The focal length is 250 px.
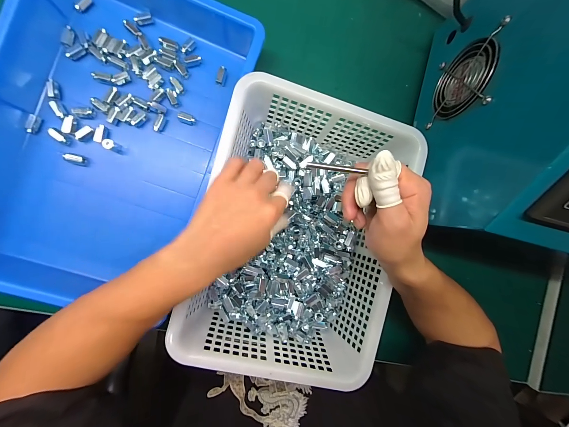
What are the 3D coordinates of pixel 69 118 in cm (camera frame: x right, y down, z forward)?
(-26.2, -11.6, 30.7)

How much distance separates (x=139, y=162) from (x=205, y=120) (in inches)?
4.06

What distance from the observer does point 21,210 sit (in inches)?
12.17

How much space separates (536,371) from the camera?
17.23 inches

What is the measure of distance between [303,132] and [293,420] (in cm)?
33.3

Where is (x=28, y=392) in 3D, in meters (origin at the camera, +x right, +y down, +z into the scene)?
(-0.209, 0.146, 0.207)

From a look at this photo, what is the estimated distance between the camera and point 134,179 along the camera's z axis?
1.081ft

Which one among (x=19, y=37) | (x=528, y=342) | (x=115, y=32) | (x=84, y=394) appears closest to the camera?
(x=84, y=394)

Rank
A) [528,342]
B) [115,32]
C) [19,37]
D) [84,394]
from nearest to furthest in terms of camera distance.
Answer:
1. [84,394]
2. [19,37]
3. [115,32]
4. [528,342]

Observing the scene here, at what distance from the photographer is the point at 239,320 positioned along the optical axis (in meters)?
0.336

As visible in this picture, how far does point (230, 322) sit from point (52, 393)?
17.1cm

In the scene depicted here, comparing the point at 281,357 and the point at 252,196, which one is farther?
the point at 281,357

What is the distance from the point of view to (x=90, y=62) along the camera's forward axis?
0.310 meters

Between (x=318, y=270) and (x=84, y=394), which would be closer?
(x=84, y=394)

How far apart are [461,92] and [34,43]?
1.598 feet

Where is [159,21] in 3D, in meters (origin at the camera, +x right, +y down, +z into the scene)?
(-0.158, -0.243, 0.320)

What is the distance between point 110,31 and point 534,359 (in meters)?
0.815

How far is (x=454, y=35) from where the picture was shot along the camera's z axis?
32.9 cm

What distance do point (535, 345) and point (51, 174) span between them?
78.8 centimetres

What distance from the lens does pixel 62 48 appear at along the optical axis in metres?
0.305

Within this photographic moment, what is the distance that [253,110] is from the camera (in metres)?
0.303

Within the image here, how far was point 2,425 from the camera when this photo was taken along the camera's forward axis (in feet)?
0.650

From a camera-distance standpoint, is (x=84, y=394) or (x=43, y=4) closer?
(x=84, y=394)
